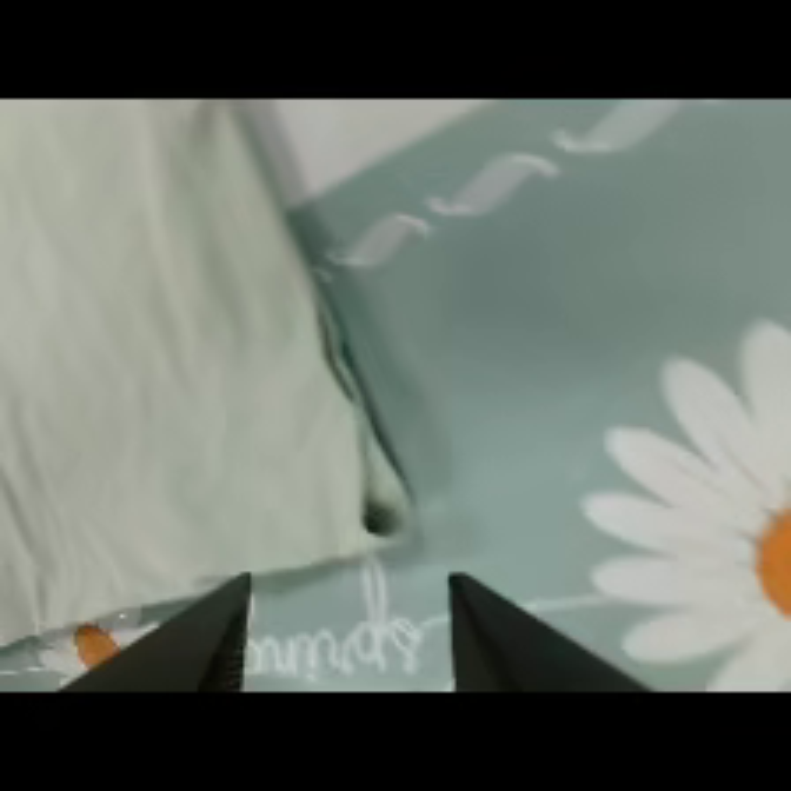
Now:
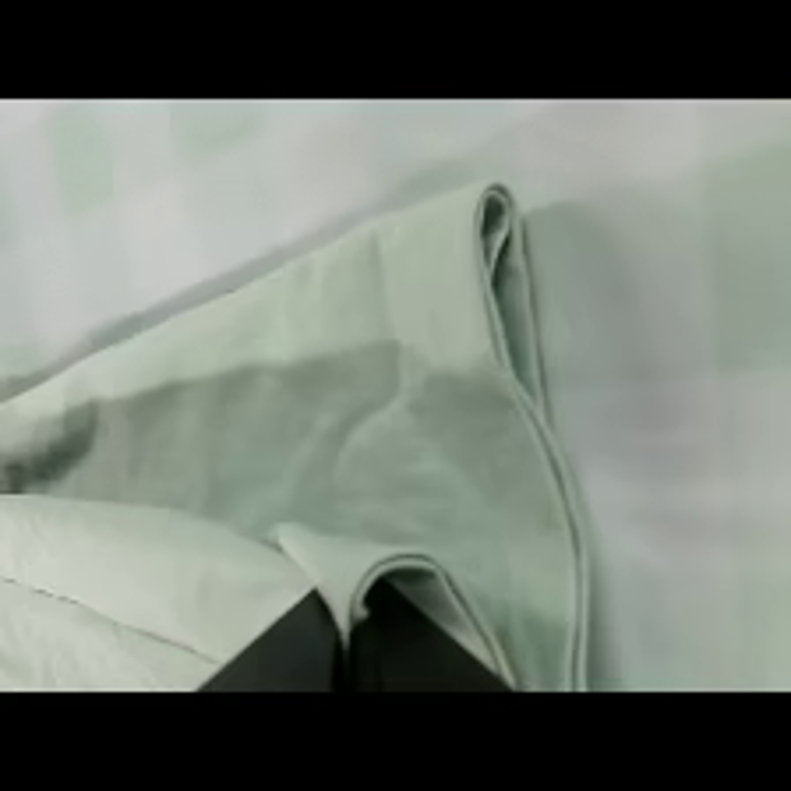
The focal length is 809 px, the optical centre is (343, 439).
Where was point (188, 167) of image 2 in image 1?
out of view
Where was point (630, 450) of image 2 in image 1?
out of view
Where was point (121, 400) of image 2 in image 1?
out of view
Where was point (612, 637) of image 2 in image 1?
out of view
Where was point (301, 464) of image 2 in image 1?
out of view
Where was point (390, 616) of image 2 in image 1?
on the gripper
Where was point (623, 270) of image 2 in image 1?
out of view
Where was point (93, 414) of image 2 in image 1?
out of view
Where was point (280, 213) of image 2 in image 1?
out of view
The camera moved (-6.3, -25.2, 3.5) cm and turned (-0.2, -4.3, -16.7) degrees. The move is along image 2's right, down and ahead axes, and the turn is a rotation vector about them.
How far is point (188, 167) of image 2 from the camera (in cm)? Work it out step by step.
In image 1: out of view, so can't triangulate
Depth ≈ 25.5 cm
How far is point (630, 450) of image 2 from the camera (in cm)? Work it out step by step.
In image 1: out of view, so can't triangulate
Depth ≈ 17.2 cm
